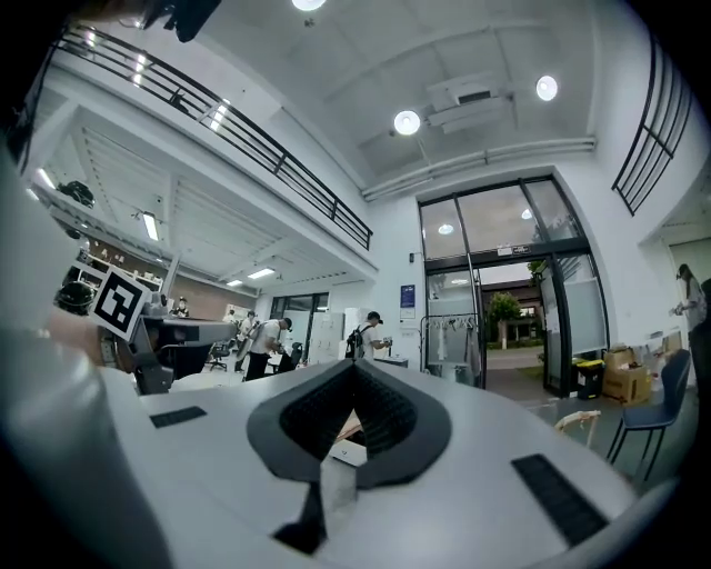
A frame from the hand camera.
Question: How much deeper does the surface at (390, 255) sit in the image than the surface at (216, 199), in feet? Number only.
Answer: 6

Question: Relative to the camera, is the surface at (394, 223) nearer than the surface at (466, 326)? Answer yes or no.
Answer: No

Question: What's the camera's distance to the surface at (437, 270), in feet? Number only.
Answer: 10

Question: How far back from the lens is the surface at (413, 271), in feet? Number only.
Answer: 10

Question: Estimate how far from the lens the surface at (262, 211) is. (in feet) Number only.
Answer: 5

